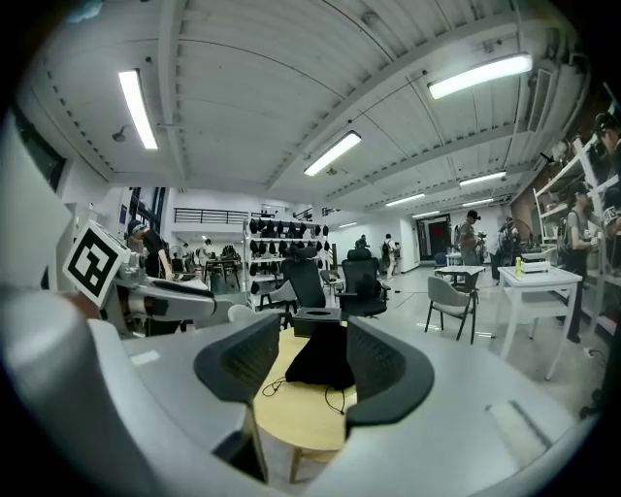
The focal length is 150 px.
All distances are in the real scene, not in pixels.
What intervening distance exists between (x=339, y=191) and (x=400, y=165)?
1.841 m

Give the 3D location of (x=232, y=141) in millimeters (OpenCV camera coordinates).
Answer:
(-1277, -1613, 1854)

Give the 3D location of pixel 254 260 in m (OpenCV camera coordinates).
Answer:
(-1.108, 0.318, 2.634)

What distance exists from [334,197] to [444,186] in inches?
130.30

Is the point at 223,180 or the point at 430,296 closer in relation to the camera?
the point at 430,296

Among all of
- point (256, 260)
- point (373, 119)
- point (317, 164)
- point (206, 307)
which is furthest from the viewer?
point (256, 260)

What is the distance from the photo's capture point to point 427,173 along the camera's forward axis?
111.47 inches

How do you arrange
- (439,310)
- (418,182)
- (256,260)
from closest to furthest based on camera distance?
(439,310) → (256,260) → (418,182)

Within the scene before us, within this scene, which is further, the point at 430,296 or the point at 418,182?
the point at 418,182

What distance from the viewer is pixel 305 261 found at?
1.555 m

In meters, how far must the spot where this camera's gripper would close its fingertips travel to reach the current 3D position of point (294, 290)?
1.189

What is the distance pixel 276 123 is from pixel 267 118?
5.76 inches

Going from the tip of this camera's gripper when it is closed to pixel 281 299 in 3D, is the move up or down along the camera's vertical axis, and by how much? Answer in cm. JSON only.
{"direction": "down", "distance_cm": 63.7}

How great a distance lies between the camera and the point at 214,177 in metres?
2.817

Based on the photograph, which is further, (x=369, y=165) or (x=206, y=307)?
(x=369, y=165)

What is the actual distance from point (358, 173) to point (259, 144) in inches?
87.54

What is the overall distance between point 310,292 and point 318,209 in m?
3.295

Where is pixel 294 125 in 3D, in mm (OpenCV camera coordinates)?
(-269, -1661, 1726)

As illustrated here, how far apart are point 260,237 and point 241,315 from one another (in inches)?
87.72

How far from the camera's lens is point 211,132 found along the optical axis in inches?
61.45

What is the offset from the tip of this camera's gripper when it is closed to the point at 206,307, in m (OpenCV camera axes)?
(-0.125, 0.025, 0.042)

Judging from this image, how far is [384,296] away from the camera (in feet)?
5.343

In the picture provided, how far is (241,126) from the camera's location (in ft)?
5.245

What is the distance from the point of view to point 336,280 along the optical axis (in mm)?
3387

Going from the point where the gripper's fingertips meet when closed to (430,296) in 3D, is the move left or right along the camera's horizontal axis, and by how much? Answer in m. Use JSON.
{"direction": "right", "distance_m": 1.217}

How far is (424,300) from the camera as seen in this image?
94.22 inches

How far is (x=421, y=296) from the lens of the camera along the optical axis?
261.9 cm
